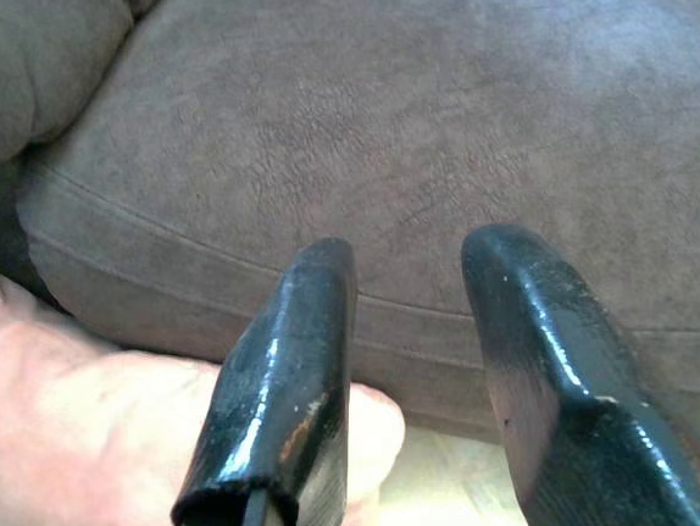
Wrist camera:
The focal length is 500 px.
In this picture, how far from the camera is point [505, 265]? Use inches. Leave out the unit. 3.0
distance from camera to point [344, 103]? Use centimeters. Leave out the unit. 27.0
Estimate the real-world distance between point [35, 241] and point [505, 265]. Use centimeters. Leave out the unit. 28.9
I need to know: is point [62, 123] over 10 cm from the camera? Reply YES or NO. YES
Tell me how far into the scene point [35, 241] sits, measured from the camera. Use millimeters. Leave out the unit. 278
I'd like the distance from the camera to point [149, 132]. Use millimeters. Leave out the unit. 265
